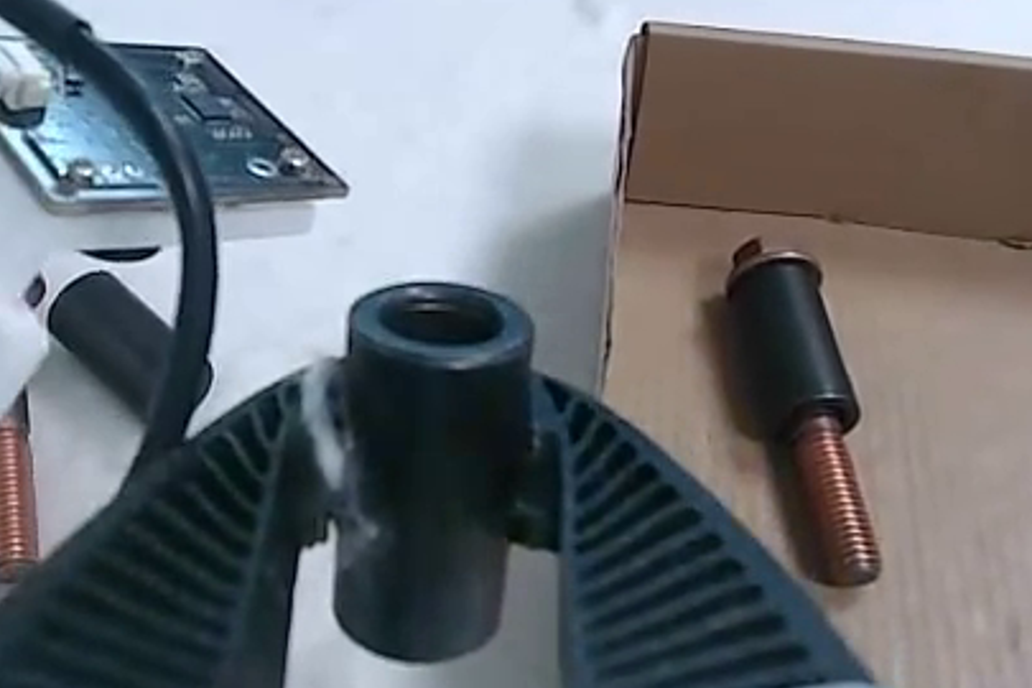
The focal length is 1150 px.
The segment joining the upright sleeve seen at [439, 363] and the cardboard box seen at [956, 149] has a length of 23.4 centimetres.
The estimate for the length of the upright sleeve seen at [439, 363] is 4.2 centimetres.
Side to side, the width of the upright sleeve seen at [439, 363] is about 2.1 centimetres.
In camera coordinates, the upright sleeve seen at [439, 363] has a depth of 11.2 centimetres.
